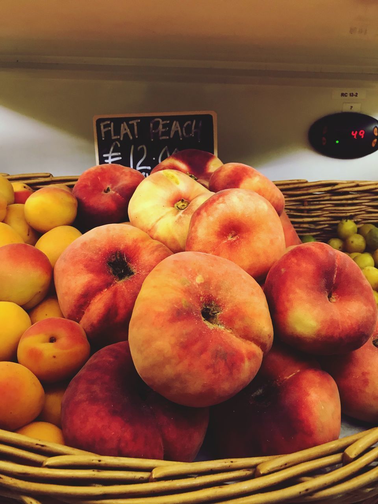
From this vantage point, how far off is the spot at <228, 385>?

That's 24.7 centimetres.

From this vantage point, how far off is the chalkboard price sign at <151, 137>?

That's 52.3 centimetres.

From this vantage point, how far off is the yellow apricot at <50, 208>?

That's 37.5 centimetres.

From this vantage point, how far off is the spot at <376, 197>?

That's 54.9 centimetres.

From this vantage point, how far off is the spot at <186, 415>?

That's 26.8 centimetres.

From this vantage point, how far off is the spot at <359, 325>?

That's 27.0 centimetres.

